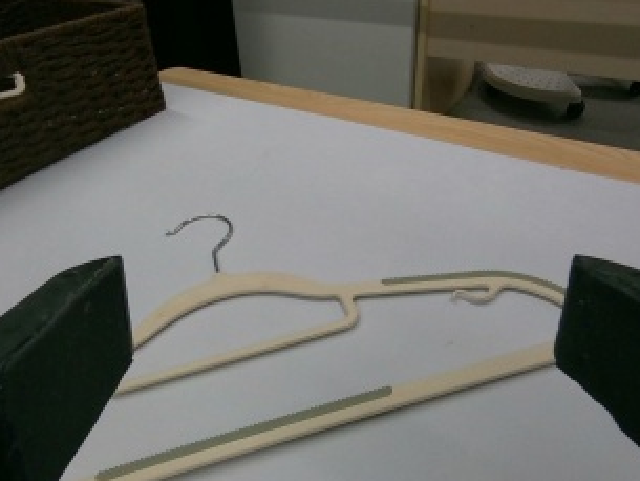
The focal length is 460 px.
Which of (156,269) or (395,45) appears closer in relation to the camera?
(156,269)

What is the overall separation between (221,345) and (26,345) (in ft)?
0.698

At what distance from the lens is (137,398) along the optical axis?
241 mm

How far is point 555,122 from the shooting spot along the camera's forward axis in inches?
67.22

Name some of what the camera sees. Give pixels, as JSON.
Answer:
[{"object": "cream hanger", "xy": [347, 316]}]

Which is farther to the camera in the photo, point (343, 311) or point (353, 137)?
point (353, 137)

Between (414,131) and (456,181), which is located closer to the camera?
(456,181)

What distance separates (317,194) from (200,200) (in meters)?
0.101

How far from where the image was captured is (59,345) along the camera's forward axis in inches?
2.66

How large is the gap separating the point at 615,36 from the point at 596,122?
56.8 centimetres

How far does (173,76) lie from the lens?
659 mm

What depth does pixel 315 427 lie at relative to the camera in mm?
223

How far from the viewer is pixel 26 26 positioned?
1.990 ft

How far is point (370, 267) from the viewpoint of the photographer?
31.0cm

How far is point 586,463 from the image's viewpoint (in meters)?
0.204

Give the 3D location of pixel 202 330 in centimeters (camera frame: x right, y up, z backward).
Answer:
(-7.2, -5.5, -27.7)

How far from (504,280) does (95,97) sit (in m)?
0.429

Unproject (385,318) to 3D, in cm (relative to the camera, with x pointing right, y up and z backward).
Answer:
(3.9, -4.7, -27.6)
